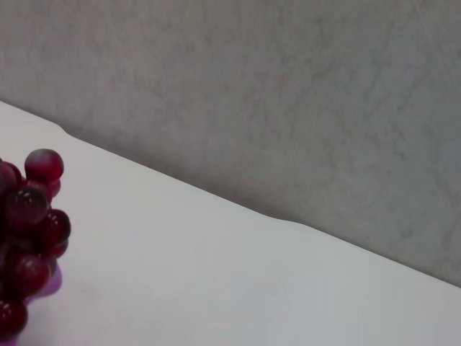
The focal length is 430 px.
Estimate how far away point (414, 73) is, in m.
0.49
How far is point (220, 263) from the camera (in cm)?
41.9
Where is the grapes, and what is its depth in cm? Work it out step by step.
Pixel: (29, 217)
Edges: (20, 187), (32, 226)
Span in pixels = sqrt((32 - 20)^2 + (226 - 187)^2) = 41 px
Physical span: about 1.9 cm
Distance = focal length * physical span / span in pixels = 430 * 1.9 / 41 = 19.9 cm
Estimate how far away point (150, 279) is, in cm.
36.2
